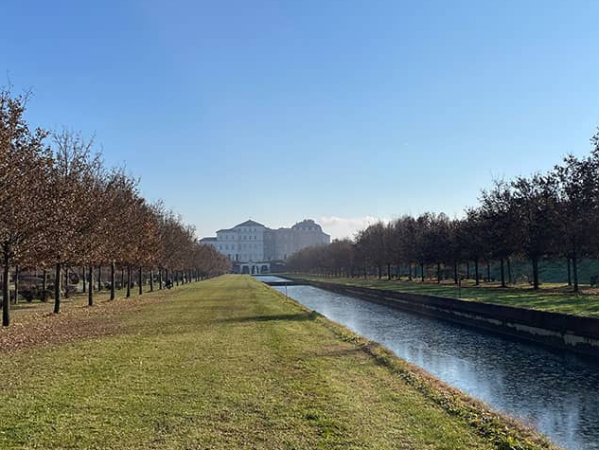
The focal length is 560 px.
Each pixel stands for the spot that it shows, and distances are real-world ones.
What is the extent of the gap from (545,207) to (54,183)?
34.8 metres

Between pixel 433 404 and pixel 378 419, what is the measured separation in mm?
1928

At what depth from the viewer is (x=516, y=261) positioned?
73.7 meters

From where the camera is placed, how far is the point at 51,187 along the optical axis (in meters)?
24.2

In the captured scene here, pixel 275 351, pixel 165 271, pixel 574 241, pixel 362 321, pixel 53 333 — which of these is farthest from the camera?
pixel 165 271

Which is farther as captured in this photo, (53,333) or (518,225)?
(518,225)

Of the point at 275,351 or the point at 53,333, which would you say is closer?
the point at 275,351

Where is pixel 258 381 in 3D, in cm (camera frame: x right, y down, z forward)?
(-84, 324, 1151)

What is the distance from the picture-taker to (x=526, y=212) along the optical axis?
1784 inches

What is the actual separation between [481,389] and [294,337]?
23.1 feet

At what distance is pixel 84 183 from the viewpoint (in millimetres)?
31611

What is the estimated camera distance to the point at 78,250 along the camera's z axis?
28.5 metres

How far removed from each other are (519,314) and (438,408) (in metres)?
18.2

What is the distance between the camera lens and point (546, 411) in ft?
40.4

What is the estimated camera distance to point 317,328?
23.4m

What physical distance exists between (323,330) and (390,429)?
1453 centimetres

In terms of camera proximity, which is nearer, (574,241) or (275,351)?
(275,351)

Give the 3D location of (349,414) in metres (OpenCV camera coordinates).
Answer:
(0.83, 3.11, 9.08)

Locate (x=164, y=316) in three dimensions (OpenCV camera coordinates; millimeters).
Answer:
(-6485, 4424, 26764)

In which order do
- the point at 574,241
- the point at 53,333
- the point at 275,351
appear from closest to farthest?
the point at 275,351 → the point at 53,333 → the point at 574,241

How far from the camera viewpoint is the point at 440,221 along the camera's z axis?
224 feet

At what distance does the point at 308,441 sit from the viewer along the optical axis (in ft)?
24.8

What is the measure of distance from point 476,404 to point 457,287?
43.0m
